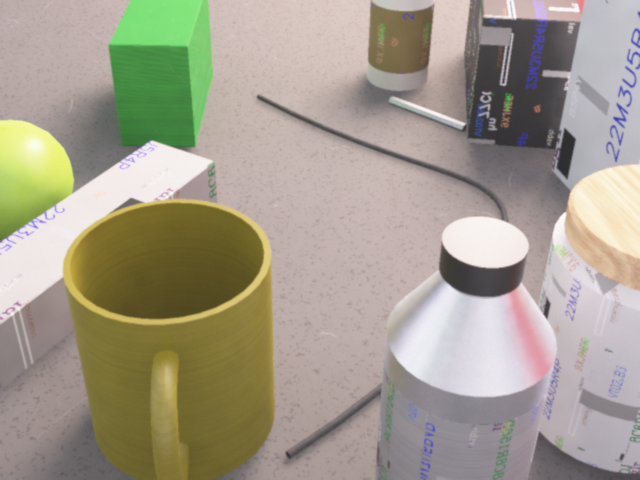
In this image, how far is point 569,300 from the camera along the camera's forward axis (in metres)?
0.377

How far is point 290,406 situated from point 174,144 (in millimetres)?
268

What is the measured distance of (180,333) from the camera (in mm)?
351

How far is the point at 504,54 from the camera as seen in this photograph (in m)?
0.613

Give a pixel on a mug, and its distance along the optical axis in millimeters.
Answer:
(201, 349), 359 millimeters

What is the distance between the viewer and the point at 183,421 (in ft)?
1.246

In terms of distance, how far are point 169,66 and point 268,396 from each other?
284mm

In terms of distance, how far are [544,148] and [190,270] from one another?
323 millimetres

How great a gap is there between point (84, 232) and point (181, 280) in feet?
0.209

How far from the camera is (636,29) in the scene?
506 millimetres

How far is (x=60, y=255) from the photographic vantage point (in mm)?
477

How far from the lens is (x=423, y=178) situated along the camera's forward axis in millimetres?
617

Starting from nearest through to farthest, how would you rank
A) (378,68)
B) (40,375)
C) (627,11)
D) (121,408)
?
(121,408) < (40,375) < (627,11) < (378,68)

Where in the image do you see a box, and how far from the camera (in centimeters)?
(518, 70), 61.8 centimeters

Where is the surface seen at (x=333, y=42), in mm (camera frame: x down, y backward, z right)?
(-177, -800, 12)

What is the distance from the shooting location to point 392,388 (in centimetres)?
33.8

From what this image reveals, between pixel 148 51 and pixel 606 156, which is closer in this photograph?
pixel 606 156

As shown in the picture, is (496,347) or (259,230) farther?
(259,230)

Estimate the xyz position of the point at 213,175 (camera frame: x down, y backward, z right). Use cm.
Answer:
(-4.1, -56.2, -6.7)
